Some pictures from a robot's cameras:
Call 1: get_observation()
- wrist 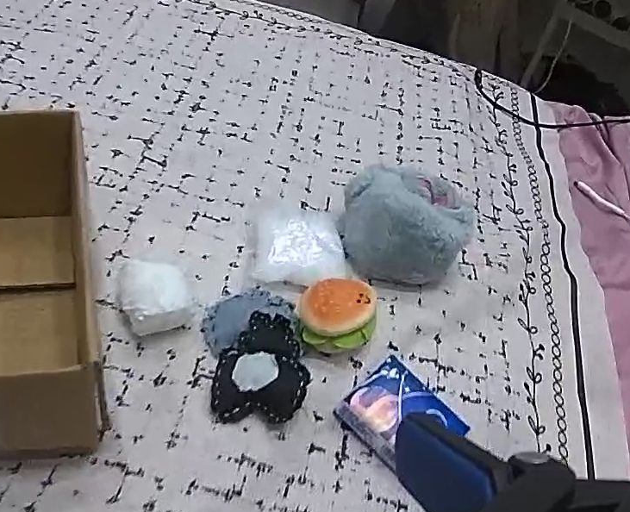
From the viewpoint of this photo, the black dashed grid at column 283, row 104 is 24.2 inches away.
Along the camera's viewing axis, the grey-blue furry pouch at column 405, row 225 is 16.9 inches out.
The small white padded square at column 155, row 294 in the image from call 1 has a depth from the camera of 14.9 inches.
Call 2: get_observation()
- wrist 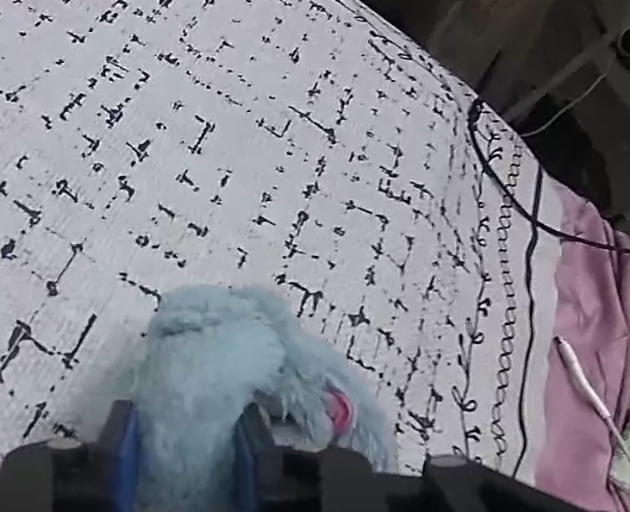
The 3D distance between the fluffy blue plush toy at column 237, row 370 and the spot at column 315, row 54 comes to 10.7 inches.
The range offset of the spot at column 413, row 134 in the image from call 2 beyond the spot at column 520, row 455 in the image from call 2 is 2.2 inches.
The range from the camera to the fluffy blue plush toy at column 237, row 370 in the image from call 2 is 5.9 inches.
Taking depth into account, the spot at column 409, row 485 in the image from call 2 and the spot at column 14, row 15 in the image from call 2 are 10.5 inches apart.
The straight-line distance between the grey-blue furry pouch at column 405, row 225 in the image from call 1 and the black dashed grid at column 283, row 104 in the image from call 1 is 9.5 inches.
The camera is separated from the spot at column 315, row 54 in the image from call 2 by 14.8 inches.
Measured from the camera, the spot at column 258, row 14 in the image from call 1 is 29.0 inches away.
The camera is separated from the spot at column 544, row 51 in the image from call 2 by 31.0 inches.
